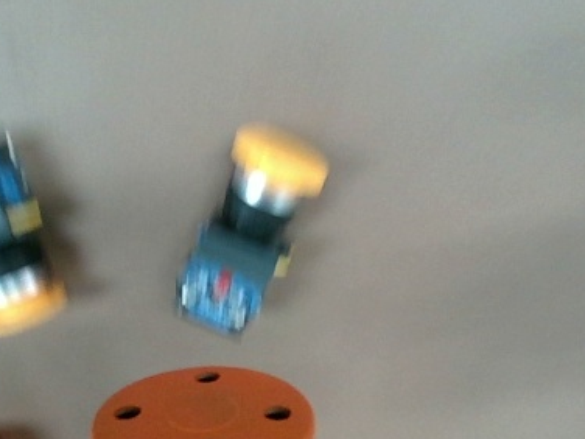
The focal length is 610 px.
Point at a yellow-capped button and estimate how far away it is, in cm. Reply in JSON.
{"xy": [293, 168], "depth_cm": 22.3}
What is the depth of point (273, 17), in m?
0.232
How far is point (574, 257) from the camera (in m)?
0.257
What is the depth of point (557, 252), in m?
0.257
